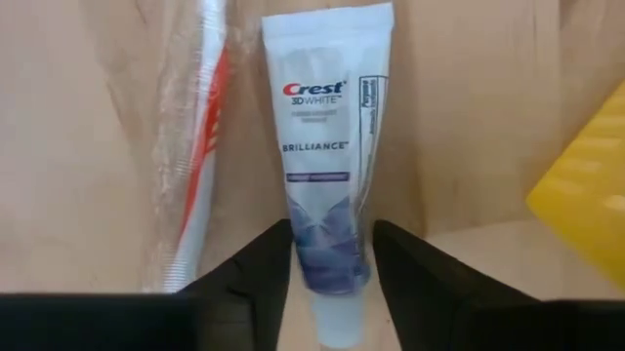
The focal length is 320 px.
Locate the wrapped toothbrush and estimate the distance from the camera (cm). (Use "missing" if it's out of view.) -> (195, 146), 10.0 cm
